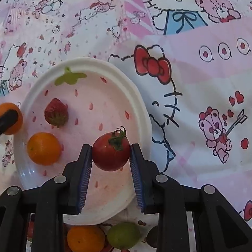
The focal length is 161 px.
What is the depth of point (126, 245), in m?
0.114
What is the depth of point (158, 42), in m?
0.147
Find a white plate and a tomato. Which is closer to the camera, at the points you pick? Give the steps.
White plate: pixel (54, 70), depth ≈ 20.4 cm
Tomato: pixel (111, 153), depth ≈ 10.8 cm
Depths: 10.8 < 20.4
Answer: tomato
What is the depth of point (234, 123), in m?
0.112
